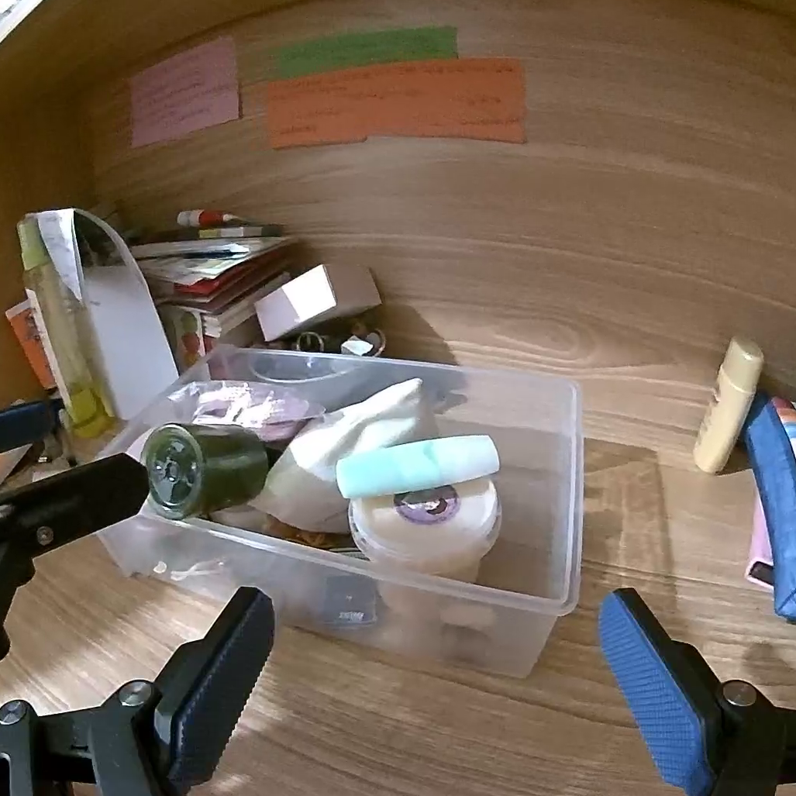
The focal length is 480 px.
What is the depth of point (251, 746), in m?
0.180
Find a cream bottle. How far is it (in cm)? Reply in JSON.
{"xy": [727, 405], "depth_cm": 27.8}
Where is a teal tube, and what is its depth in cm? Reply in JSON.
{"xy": [416, 464], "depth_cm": 20.3}
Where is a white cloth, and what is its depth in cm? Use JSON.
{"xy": [349, 443], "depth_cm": 22.0}
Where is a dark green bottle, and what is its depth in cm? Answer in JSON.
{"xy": [202, 469], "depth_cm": 17.2}
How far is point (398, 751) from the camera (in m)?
0.183
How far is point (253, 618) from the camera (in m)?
0.098
